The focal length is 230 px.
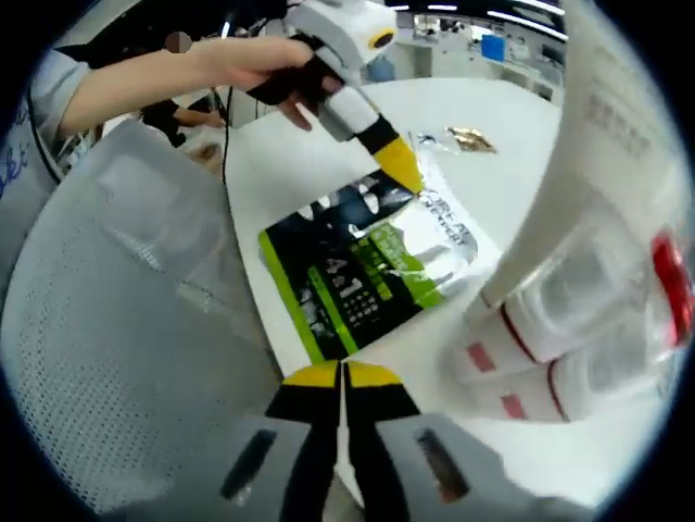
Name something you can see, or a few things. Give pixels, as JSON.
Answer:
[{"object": "grey mesh chair", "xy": [130, 283]}]

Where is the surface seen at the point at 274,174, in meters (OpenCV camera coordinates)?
(-0.083, -0.102, 0.251)

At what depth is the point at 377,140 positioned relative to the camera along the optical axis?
5.39 inches

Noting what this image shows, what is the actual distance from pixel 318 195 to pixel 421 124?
212 millimetres

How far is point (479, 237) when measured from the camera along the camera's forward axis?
0.528 feet

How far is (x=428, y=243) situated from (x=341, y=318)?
0.270 ft

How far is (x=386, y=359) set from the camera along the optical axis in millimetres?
126

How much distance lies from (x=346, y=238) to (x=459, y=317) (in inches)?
3.85

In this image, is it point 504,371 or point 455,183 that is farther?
point 455,183

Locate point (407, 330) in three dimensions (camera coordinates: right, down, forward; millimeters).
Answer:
(40, 44, 134)

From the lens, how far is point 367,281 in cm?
15.1

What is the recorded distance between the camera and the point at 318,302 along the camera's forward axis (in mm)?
149

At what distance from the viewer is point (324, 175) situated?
23.3 centimetres

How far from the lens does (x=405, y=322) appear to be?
5.40 inches

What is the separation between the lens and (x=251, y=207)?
0.222m

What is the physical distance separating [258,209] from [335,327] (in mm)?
147

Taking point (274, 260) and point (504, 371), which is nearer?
point (504, 371)

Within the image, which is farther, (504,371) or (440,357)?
(440,357)
